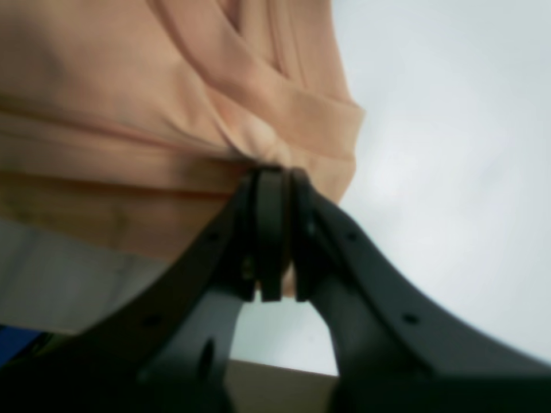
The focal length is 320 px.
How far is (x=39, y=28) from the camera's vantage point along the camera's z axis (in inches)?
4.20

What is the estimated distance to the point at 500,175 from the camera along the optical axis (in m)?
0.167

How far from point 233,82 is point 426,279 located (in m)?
0.149

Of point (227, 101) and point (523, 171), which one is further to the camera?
point (523, 171)

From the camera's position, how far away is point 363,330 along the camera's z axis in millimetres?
66

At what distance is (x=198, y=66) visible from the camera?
0.385 feet

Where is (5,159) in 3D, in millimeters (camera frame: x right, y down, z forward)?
(-101, -18, 119)

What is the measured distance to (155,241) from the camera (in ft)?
0.456

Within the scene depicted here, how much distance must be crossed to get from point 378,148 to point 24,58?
0.148 metres

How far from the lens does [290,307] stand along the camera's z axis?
6.85 inches

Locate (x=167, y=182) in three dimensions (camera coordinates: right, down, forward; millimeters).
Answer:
(-44, -10, 130)

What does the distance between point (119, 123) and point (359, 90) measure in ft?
0.348

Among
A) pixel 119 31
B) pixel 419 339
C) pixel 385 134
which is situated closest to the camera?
pixel 419 339

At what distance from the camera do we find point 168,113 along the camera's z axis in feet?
0.385

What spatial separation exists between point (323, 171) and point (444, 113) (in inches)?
2.94

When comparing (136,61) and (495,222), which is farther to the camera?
(495,222)

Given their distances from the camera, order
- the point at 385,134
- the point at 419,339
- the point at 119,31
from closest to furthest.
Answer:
1. the point at 419,339
2. the point at 119,31
3. the point at 385,134

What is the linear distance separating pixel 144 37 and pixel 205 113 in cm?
3.3

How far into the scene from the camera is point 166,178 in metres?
0.129

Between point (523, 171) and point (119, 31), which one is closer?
point (119, 31)

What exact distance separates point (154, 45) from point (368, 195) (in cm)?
11.7

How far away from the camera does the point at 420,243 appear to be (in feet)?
0.569

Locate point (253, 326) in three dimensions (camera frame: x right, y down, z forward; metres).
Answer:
(-0.012, 0.066, 0.173)
